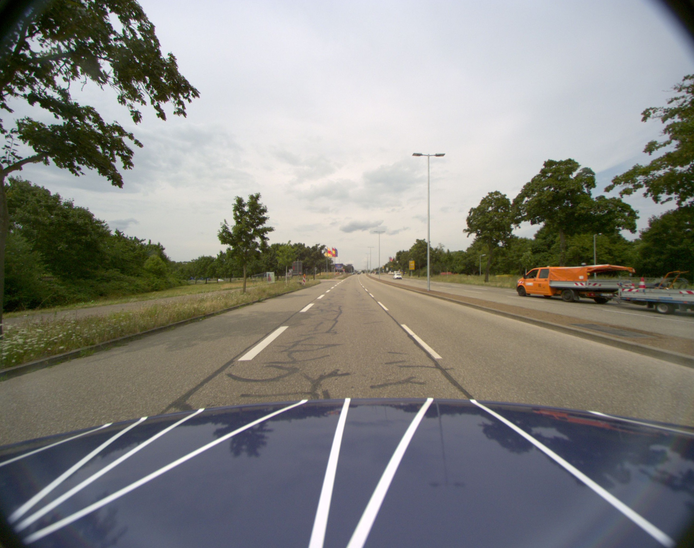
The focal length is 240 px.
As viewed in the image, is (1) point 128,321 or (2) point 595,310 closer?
(1) point 128,321

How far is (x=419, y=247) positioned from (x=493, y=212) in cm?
2860

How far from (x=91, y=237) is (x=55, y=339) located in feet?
90.5

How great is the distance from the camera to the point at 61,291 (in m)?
20.0

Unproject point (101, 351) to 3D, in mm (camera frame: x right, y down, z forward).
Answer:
(-5572, 1676, 5496)

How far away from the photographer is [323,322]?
8631 millimetres

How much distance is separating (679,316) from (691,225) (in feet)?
98.4

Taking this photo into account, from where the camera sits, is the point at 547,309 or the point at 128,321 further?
the point at 547,309

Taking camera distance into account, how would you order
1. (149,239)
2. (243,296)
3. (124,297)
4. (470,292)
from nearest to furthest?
(243,296), (470,292), (124,297), (149,239)

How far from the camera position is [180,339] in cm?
681

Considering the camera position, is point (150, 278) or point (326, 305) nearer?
point (326, 305)

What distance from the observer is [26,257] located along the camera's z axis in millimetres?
16267

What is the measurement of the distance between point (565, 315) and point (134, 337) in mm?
13993

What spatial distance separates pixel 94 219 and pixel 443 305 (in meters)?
34.5

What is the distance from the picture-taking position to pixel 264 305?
545 inches

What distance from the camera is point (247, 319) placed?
963cm

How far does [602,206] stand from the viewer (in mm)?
18826

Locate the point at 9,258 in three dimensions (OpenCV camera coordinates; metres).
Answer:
(-21.40, -1.16, 15.40)

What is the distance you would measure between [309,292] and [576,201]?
79.6 feet

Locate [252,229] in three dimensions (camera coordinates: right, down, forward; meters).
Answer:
(-6.54, -3.24, 16.60)

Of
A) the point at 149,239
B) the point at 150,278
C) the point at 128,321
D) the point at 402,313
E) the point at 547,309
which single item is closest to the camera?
the point at 128,321

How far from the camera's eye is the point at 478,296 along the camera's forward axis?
1667cm

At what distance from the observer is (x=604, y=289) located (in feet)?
35.6
